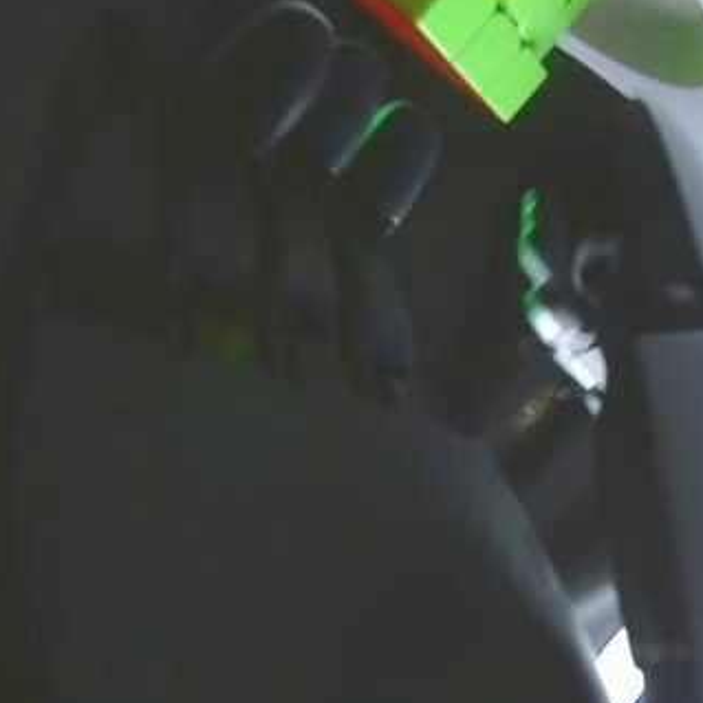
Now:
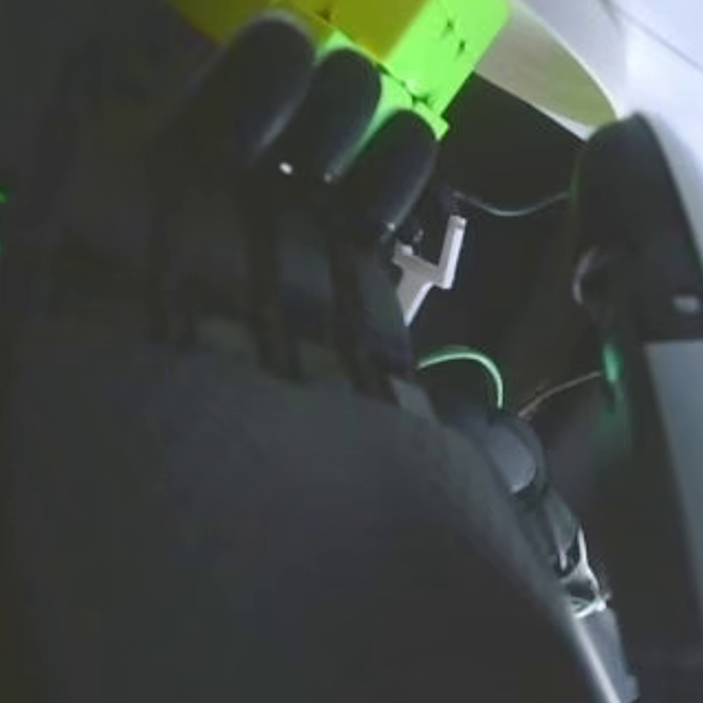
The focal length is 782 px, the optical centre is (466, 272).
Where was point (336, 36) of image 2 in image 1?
out of view
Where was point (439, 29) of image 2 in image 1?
out of view
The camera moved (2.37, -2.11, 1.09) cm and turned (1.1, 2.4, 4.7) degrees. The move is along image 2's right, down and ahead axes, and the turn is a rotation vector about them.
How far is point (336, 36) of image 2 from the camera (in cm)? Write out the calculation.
Same point in image 1: out of view, so can't triangulate
Depth ~ 25.5 cm
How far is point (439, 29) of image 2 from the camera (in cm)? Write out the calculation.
Same point in image 1: out of view, so can't triangulate
Depth ~ 28.1 cm
